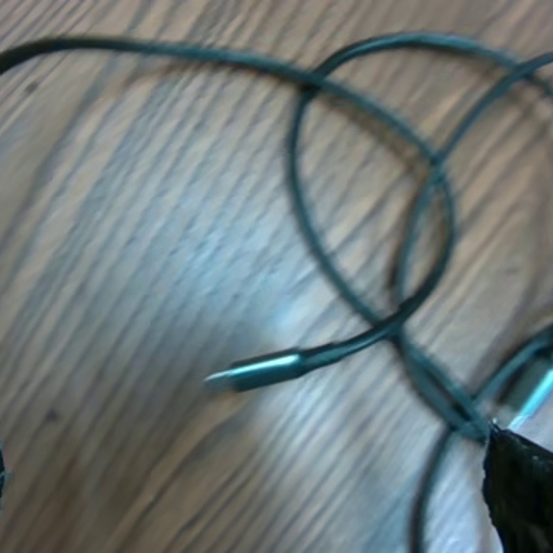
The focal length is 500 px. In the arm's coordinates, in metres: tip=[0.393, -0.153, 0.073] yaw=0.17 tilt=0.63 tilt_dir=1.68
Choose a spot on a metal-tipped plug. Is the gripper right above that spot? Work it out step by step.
Metal-tipped plug: pixel (268, 369)
Where the gripper would land: (236, 412)
Error right in the image ≈ 0.010 m
Error up in the image ≈ 0.015 m
Image right, in the arm's axes = (cos(yaw), sin(yaw)) = (cos(0.17), sin(0.17)) = (0.986, 0.169)
Image up, in the arm's axes = (-sin(yaw), cos(yaw)) = (-0.169, 0.986)
Move = error right × image right + error up × image up = 0.010 × (0.986, 0.169) + 0.015 × (-0.169, 0.986) = (0.007, 0.016) m
Goal = tip + move = (0.393, -0.153) + (0.007, 0.016) = (0.400, -0.137) m
Length of the move = √(0.007² + 0.016²) = 0.017 m
Lined up (within 0.02 m)? 0.017 < 0.02, so yes
